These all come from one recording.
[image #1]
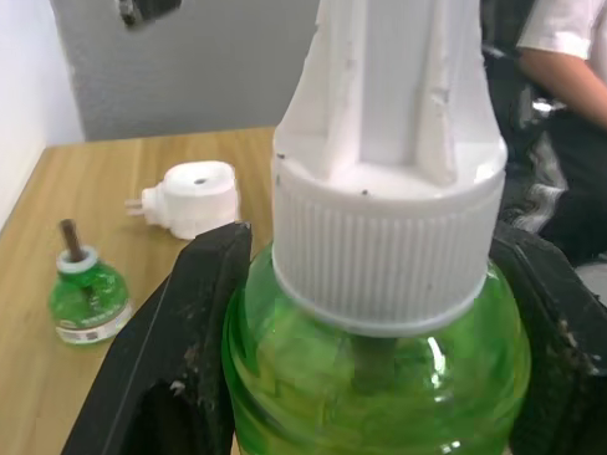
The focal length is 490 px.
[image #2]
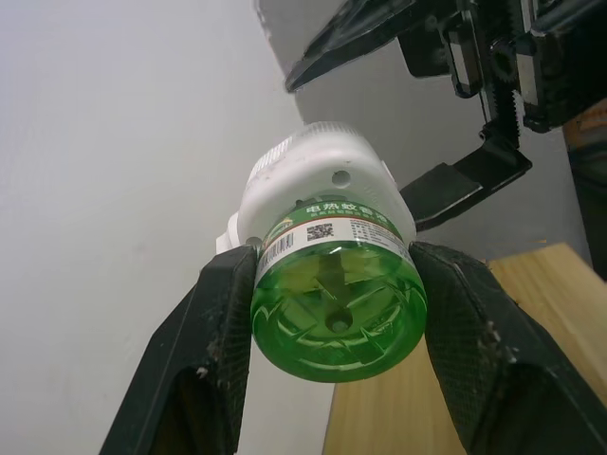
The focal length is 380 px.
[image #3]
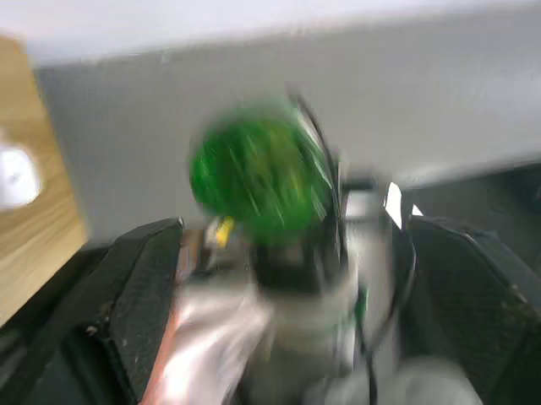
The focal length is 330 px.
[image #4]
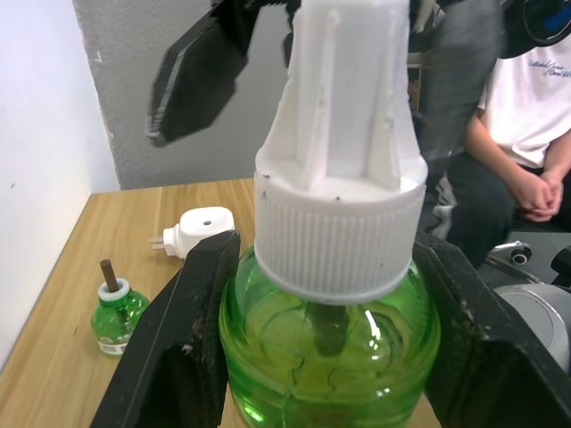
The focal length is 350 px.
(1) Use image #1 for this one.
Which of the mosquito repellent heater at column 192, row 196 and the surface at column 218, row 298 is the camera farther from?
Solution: the mosquito repellent heater at column 192, row 196
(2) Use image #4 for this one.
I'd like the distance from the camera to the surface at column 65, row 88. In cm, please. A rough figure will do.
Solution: 46 centimetres
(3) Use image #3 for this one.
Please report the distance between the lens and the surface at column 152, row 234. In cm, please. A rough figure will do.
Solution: 8 centimetres
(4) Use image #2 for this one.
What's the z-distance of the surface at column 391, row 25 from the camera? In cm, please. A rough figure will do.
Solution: 11 centimetres
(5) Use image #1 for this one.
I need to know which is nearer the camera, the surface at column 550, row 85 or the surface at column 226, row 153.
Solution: the surface at column 226, row 153
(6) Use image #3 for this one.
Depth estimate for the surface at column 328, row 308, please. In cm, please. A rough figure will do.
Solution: 18 centimetres
